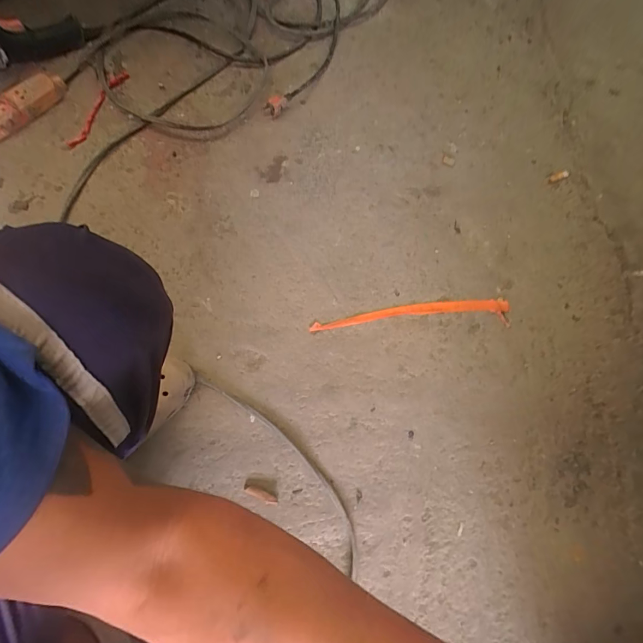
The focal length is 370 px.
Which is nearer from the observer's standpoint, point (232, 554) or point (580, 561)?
point (232, 554)

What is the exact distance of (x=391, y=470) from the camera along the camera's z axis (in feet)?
1.83

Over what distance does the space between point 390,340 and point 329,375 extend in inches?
4.56

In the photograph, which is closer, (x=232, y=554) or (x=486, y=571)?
(x=232, y=554)

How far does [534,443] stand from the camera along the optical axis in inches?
22.27

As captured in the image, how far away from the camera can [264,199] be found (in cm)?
67.8

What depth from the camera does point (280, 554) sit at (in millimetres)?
222

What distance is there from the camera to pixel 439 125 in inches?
26.97

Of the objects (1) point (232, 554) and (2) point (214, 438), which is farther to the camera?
(2) point (214, 438)

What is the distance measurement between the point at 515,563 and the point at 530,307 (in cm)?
39.2

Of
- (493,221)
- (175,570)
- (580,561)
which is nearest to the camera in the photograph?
(175,570)

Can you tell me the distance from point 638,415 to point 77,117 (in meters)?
1.15

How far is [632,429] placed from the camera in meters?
0.57

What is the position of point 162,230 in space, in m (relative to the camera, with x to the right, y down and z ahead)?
(-0.296, -0.170, 0.682)

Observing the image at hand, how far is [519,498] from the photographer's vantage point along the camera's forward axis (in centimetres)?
54.9

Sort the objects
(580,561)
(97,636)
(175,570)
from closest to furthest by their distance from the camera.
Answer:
(175,570), (97,636), (580,561)

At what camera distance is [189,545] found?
0.22 meters

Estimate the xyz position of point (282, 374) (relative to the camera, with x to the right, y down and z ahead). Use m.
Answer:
(-0.063, 0.086, 0.595)

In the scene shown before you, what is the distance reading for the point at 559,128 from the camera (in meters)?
0.70

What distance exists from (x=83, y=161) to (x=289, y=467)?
2.290 ft

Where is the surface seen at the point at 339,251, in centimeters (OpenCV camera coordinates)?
(3.1, -12.3, 64.7)

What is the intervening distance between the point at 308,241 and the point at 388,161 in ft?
0.73

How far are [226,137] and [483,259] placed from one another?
53.8 cm
